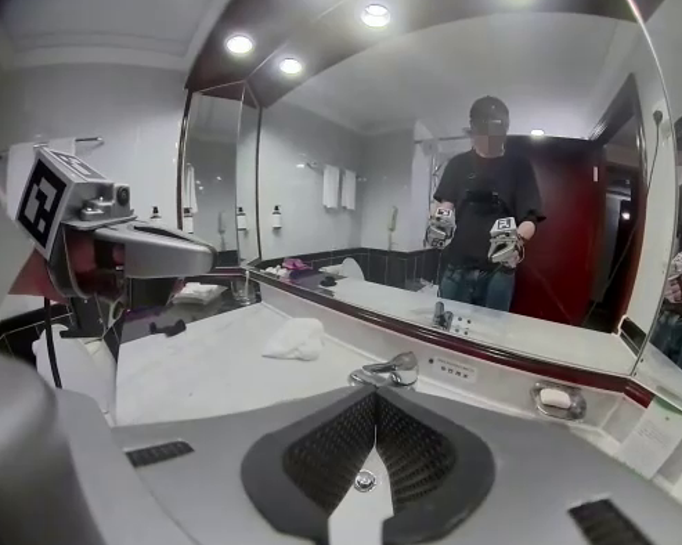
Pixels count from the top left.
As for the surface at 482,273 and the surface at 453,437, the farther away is the surface at 482,273.
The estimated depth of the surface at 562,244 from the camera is 92.2 centimeters.
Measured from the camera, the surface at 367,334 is 53.3 centimeters away.
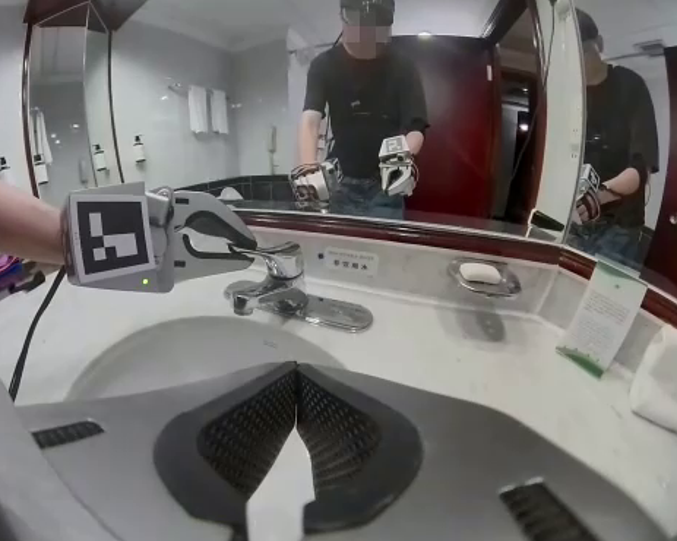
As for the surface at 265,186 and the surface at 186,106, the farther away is the surface at 265,186.
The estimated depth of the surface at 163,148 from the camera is 101.5 centimeters.
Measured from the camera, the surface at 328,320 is 33.3 centimeters away.
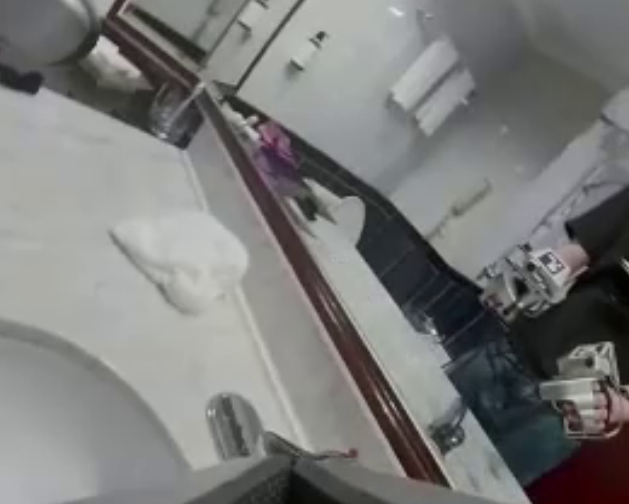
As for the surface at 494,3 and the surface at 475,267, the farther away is the surface at 475,267.
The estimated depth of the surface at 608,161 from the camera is 149.2 centimeters.
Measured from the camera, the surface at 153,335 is 36.4 centimeters away.
